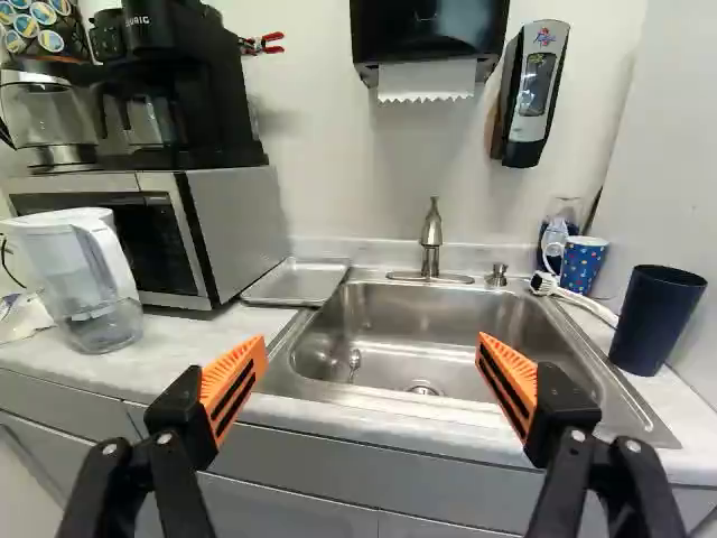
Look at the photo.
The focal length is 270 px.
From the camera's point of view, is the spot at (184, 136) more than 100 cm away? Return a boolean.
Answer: False
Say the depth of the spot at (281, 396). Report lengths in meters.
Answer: It's 0.414 m away.
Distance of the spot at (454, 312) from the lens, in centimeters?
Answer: It's roughly 77.5 cm from the lens.
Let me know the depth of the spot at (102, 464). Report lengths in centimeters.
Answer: Around 9.3 cm.
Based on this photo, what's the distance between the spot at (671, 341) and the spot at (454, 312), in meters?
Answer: I'd say 0.435 m.
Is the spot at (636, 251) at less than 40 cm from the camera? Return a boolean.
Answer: False
